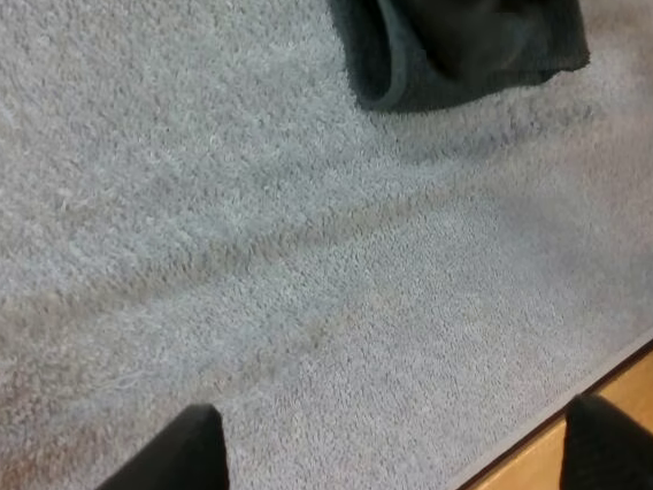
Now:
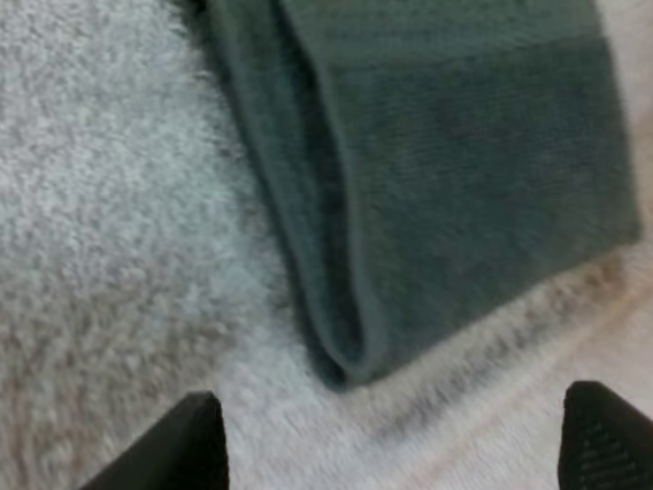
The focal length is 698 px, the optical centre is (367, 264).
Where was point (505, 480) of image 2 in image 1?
[495, 229]
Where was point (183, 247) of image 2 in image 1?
[284, 19]
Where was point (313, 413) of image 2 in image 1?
[360, 136]
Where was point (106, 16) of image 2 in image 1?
out of view
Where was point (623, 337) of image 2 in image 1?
[594, 166]
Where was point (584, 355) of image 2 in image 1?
[560, 168]
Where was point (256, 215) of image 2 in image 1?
[325, 12]
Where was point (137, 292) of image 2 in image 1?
[260, 35]
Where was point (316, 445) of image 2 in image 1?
[362, 156]
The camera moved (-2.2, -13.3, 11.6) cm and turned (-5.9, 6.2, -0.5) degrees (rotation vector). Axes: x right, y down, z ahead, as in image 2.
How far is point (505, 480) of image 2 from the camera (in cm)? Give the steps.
Match in image 1: (495, 229)
Lens distortion: small
Corrected for the turn = (495, 229) rotated by (5.9, -6.2, 0.5) degrees = (420, 158)
Parallax in y = 158 - 480 = -322 px
Pixels from centre = 158 - 264 = -106 px
Depth = (focal length * move down - pixels from centre * move ahead) / parallax = (698 * (-13.3) - (-106) * 11.6) / (-322) = (-9283.4 - (-1229.6)) / (-322) = -8053.8 / (-322) = 25.0 cm
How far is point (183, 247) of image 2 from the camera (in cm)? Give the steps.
Match in image 1: (284, 19)
Lens distortion: small
Corrected for the turn = (284, 19) rotated by (5.9, -6.2, 0.5) degrees = (203, -72)
Parallax in y = -72 - 247 = -319 px
Pixels from centre = -72 - 264 = -336 px
Depth = (focal length * move down - pixels from centre * move ahead) / parallax = (698 * (-13.3) - (-336) * 11.6) / (-319) = (-9283.4 - (-3897.6)) / (-319) = -5385.8 / (-319) = 16.9 cm
